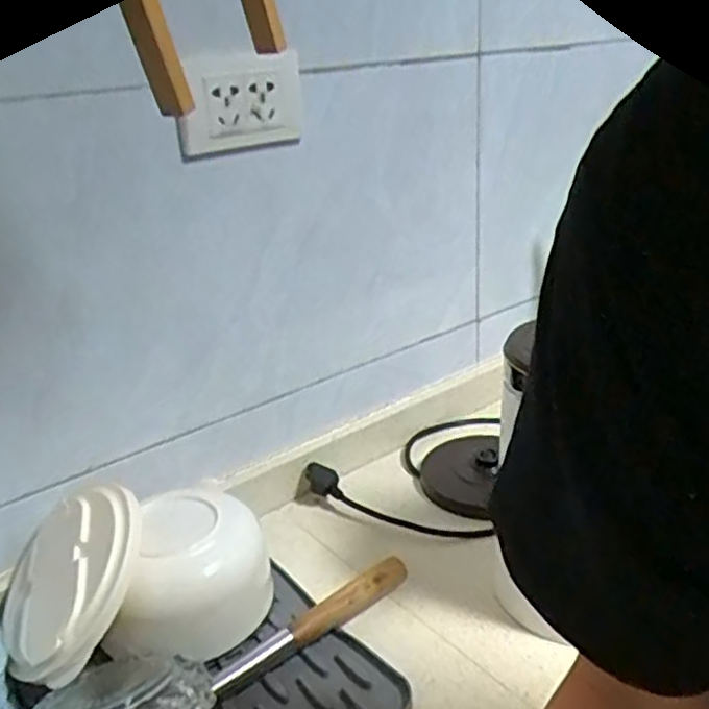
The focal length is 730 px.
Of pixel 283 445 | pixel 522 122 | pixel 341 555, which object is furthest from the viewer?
pixel 522 122

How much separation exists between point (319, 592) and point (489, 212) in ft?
1.561

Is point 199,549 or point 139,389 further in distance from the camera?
point 139,389

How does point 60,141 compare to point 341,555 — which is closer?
point 60,141

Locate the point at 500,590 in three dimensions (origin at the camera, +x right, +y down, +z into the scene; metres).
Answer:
(0.124, 0.199, 0.620)

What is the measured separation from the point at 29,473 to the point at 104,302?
14.9cm

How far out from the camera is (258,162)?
25.79 inches

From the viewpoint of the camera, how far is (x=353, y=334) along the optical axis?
78.1 cm

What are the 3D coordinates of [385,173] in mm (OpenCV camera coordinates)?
(32, -186, 754)

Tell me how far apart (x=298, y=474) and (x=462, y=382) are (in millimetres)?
249

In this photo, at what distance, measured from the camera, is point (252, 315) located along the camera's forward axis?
69.6cm

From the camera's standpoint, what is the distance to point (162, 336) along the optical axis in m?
0.637

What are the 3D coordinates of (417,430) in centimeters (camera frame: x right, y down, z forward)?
(7.4, 8.8, 85.8)

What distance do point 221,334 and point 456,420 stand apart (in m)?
0.338

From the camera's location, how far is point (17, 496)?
0.583 m

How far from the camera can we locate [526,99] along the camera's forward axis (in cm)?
85.1

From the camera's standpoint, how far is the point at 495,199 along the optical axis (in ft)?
2.831

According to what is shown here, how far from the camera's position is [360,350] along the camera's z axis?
793 millimetres

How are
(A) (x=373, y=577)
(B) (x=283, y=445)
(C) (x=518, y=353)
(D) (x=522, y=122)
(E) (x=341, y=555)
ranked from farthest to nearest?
(D) (x=522, y=122) > (B) (x=283, y=445) > (E) (x=341, y=555) > (A) (x=373, y=577) > (C) (x=518, y=353)

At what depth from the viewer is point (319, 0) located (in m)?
0.642

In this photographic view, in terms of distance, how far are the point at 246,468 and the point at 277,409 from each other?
0.214 feet

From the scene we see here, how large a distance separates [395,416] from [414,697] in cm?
36.2

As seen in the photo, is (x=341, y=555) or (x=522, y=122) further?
(x=522, y=122)
